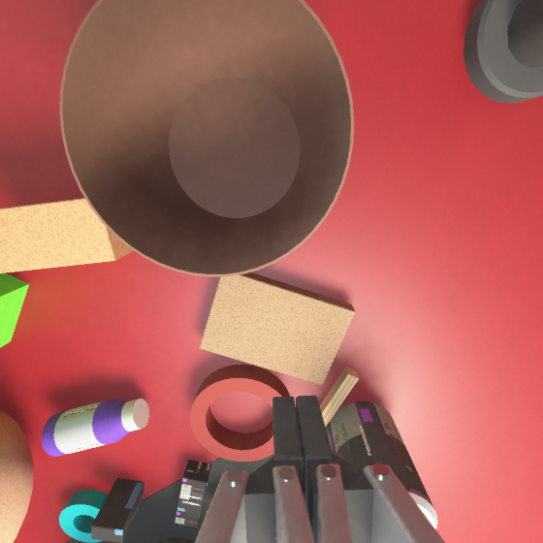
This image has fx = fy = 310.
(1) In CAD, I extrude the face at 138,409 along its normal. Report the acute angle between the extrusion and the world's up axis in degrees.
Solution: 90
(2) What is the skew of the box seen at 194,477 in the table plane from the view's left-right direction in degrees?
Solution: 77
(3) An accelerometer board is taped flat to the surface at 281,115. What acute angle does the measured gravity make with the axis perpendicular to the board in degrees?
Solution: 0
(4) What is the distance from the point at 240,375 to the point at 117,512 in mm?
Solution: 223
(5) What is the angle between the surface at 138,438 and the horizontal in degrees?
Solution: 0
